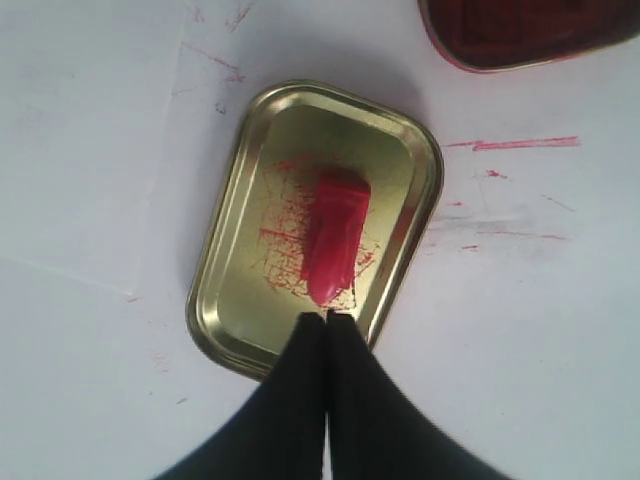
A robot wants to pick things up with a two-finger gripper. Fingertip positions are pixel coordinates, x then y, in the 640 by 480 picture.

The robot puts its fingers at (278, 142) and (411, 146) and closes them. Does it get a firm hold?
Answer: No

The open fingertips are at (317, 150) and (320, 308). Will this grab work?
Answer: Yes

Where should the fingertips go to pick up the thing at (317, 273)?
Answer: [[289, 228], [385, 250]]

